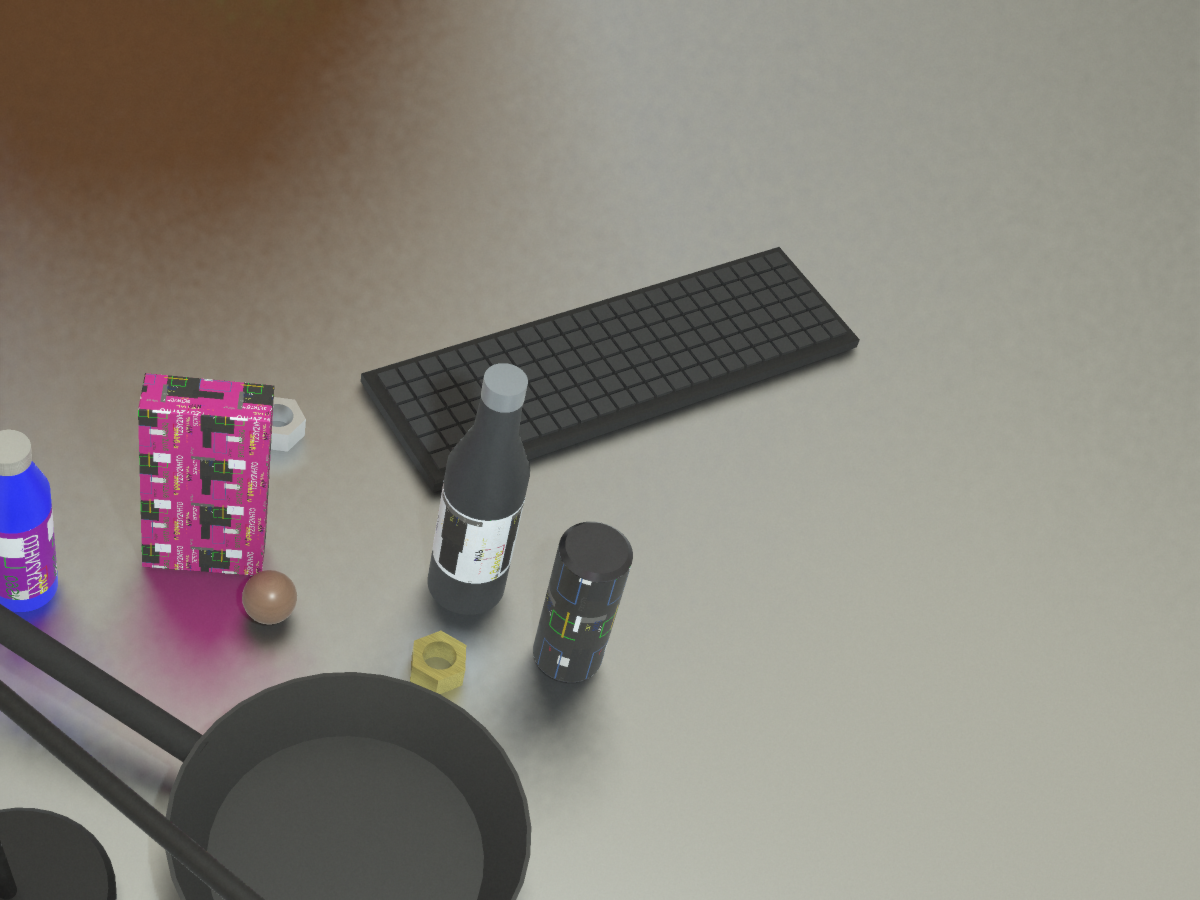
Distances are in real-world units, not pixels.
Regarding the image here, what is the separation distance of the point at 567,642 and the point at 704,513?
22.3 centimetres

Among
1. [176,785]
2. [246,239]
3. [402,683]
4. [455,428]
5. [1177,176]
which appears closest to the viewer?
[176,785]

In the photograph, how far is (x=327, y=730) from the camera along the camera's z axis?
1.28m

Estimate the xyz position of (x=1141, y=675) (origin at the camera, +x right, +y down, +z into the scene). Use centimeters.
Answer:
(43.3, 18.1, 145.5)

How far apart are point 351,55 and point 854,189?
0.52 metres

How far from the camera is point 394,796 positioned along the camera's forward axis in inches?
49.74

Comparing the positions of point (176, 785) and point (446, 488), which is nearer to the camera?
point (176, 785)

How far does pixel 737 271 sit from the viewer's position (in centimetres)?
166.2

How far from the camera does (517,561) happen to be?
1422 millimetres

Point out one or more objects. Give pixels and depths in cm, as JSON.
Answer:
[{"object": "nut", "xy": [443, 650], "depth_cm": 134.3}, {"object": "ball", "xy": [269, 597], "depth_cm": 131.6}]

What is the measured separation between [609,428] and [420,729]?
0.35 metres

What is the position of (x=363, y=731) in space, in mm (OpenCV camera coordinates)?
(-168, 200, 1288)

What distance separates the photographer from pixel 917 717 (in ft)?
4.56

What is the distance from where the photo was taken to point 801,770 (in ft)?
4.40

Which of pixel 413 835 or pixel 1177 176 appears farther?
pixel 1177 176

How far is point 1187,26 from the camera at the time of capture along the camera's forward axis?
2.10 metres

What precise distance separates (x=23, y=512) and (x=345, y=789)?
0.29 m

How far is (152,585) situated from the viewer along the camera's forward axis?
1348 millimetres
